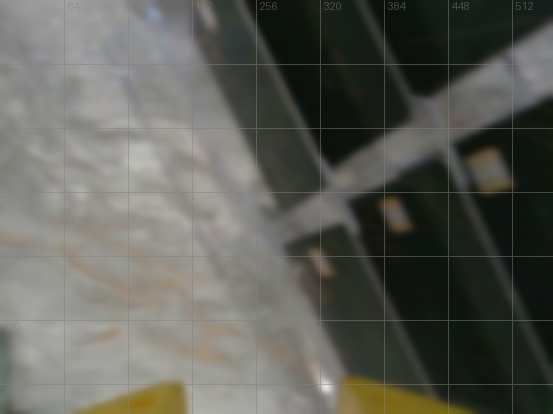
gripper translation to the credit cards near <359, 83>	2.8 cm right / 6.6 cm up / 5.2 cm forward
